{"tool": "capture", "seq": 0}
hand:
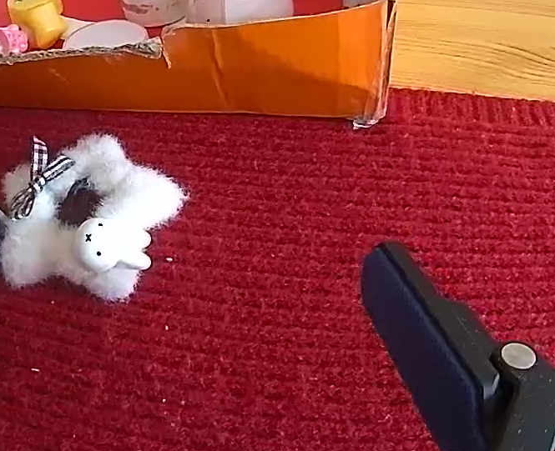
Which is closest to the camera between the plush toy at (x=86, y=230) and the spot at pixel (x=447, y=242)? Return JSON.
{"estimate": "plush toy at (x=86, y=230)"}
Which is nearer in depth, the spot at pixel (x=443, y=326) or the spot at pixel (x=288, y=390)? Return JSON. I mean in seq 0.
{"estimate": "spot at pixel (x=443, y=326)"}
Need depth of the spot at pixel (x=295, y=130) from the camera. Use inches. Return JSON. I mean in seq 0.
{"estimate_in": 7.6}
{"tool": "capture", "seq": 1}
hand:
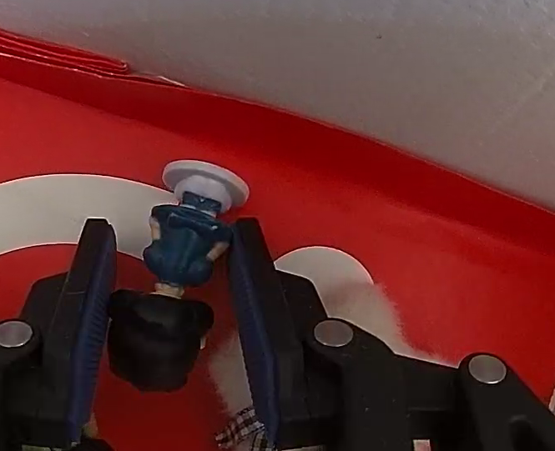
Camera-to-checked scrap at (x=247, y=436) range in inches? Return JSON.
{"estimate_in": 4.5}
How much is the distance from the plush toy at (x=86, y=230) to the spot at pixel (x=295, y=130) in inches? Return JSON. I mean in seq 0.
{"estimate_in": 3.5}
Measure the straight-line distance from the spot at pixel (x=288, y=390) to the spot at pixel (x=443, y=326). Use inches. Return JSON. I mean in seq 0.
{"estimate_in": 2.6}
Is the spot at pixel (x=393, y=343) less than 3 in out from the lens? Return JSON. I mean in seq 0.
{"estimate": false}
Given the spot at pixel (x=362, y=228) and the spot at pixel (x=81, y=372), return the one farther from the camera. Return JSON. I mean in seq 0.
{"estimate": "spot at pixel (x=362, y=228)"}
